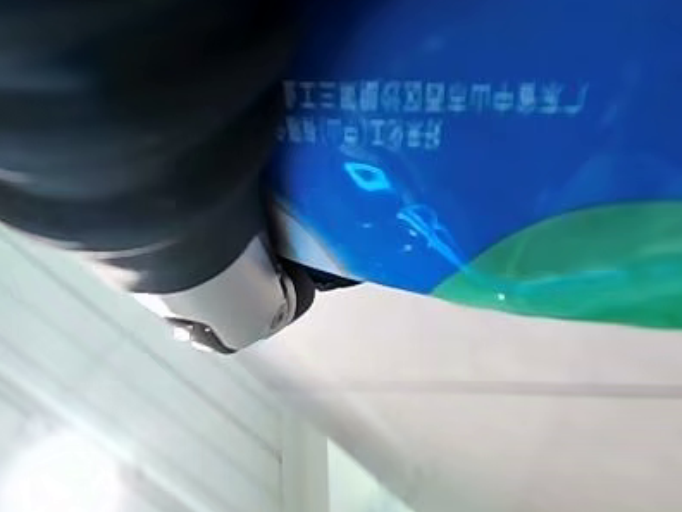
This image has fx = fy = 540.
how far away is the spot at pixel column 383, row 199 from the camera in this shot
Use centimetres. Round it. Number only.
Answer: 8
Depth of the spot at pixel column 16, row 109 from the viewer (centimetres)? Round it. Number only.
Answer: 6
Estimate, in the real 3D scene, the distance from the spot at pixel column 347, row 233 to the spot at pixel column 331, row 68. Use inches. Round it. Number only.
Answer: 1
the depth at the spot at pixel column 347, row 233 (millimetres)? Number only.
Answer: 87
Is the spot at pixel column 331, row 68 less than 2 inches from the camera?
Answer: no
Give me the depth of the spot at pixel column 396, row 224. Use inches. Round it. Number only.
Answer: 3
